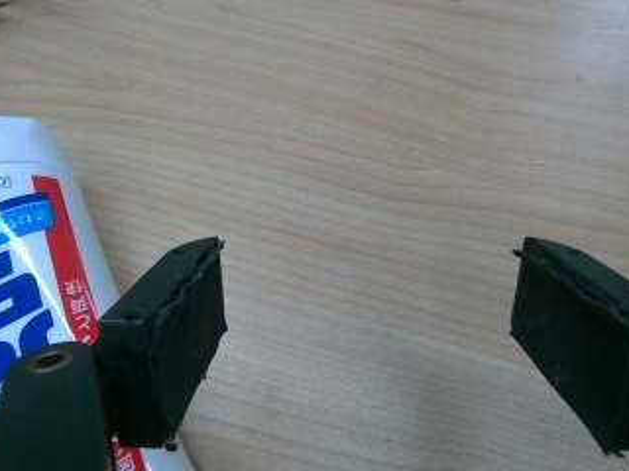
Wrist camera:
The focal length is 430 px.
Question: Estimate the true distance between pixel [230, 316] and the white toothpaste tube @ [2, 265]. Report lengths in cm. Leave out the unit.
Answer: 6.6

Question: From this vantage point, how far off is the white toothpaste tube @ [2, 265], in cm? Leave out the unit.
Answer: 12.1

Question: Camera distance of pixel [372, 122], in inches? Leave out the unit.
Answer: 7.9

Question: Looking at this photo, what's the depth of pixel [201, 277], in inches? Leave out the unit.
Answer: 3.2

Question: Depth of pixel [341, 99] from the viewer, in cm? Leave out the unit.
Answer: 21.0

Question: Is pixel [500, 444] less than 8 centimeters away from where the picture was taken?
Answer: No.

